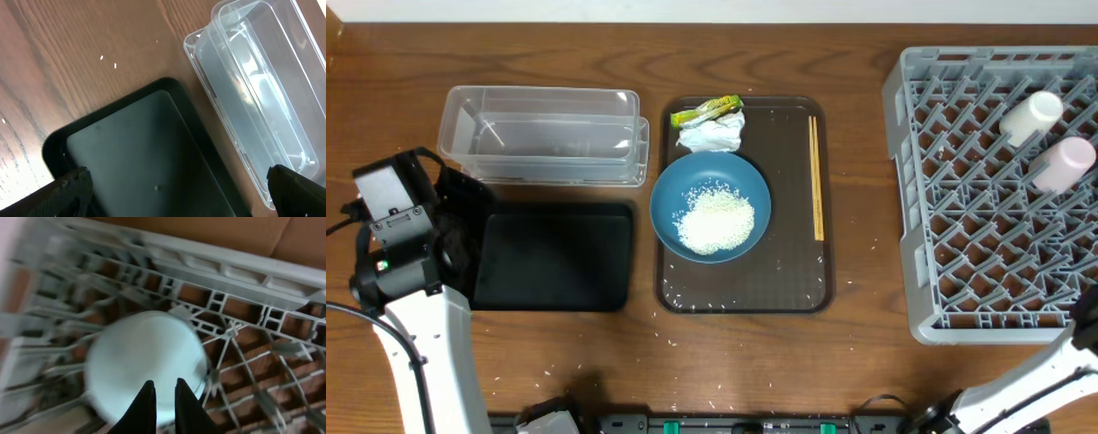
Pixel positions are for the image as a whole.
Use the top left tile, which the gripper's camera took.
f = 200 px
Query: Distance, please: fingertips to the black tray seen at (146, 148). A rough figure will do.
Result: I estimate 21 cm.
